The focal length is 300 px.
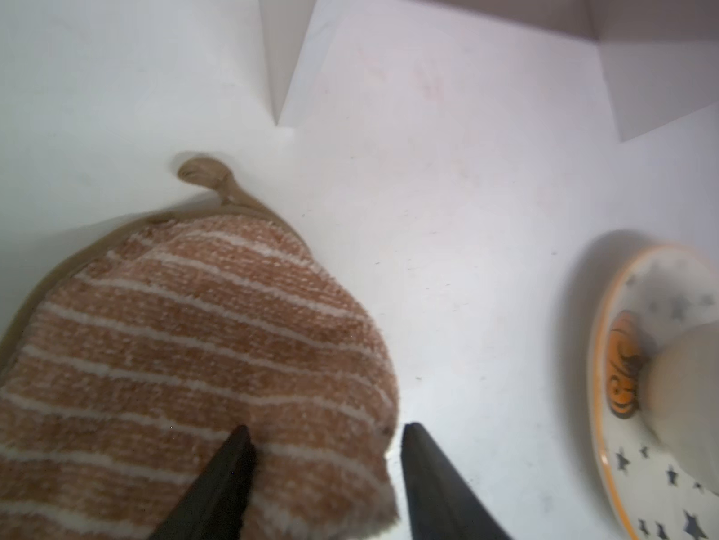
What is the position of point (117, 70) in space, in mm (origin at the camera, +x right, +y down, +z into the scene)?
(-115, -88, 131)

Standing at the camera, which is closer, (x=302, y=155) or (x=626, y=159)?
(x=302, y=155)

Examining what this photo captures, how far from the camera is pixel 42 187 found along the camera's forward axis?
11.4 centimetres

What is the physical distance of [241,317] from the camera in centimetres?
11.4

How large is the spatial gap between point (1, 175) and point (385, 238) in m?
0.18

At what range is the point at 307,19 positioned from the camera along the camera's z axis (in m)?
0.11

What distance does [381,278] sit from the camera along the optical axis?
176mm

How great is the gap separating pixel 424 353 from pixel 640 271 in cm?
19.1

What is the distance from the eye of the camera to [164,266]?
0.11m

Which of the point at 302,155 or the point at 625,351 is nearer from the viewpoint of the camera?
the point at 302,155

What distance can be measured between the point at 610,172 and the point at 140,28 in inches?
14.22

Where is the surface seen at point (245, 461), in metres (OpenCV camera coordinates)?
(-0.030, 0.046, 0.076)

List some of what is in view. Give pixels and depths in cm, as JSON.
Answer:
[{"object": "cloth", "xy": [194, 337], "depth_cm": 10.8}, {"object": "counter", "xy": [465, 234], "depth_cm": 20.7}]

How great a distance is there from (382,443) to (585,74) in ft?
1.17

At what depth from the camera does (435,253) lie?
195 millimetres

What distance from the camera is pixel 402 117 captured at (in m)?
0.20

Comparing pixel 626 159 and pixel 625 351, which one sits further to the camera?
pixel 626 159

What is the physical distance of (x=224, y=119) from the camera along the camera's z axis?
15.0 cm
